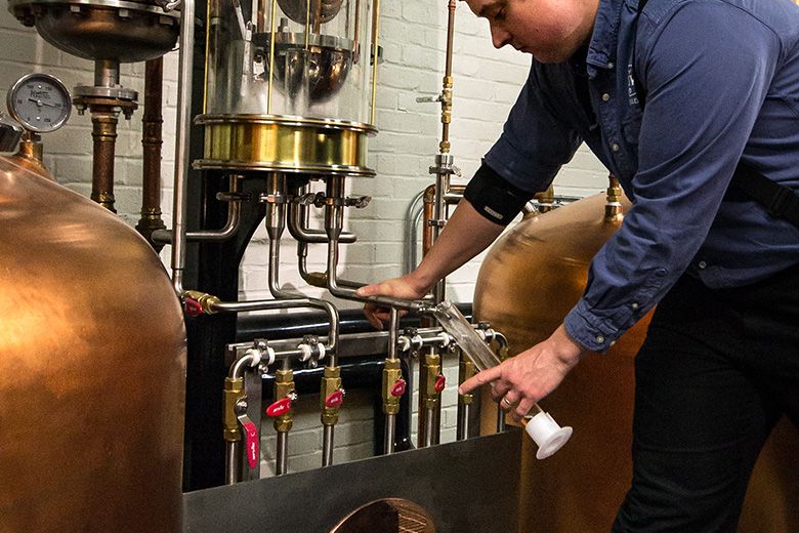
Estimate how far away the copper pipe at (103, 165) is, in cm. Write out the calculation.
Opposite edges: (106, 105), (106, 208)
Actual span ~ 19.8 cm
Span in the image = 208 - 105 = 103 px
Focal length ~ 1000 px
Depth = focal length * actual span / span in the image = 1000 * 19.8 / 103 = 192.2 cm
